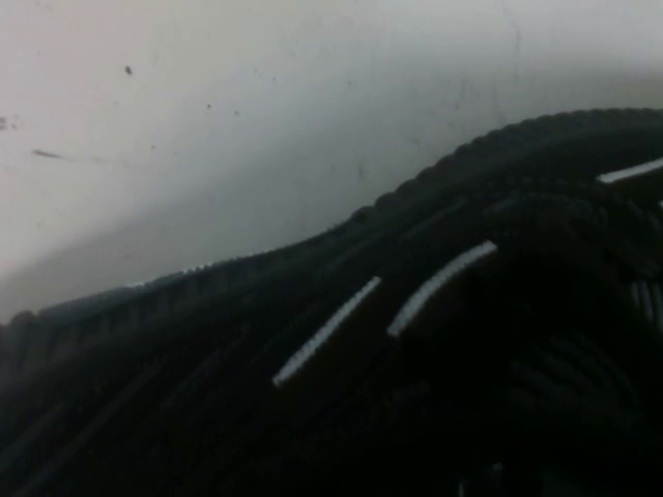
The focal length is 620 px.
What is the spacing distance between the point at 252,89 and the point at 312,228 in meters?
0.037

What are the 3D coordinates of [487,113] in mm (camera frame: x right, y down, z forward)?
(44, -38, 165)

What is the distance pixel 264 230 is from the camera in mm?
157

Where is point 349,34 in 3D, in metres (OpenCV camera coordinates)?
(0.007, -0.055, 0.157)

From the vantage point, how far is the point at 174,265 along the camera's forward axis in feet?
0.505

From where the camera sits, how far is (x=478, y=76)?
0.538 feet

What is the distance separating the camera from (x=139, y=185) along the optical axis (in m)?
0.151

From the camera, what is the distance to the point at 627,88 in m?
0.173

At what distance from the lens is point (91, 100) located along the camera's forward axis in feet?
0.482

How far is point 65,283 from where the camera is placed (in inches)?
5.92

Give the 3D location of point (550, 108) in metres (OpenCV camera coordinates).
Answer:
(0.061, -0.040, 0.168)

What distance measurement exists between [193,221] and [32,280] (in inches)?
1.57

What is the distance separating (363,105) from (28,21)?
8.0cm

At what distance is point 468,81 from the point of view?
0.537 feet

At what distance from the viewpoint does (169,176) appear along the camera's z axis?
152 millimetres

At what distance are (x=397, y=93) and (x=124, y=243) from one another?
0.078 m

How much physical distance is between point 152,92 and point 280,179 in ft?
0.120

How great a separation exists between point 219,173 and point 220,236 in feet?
0.051
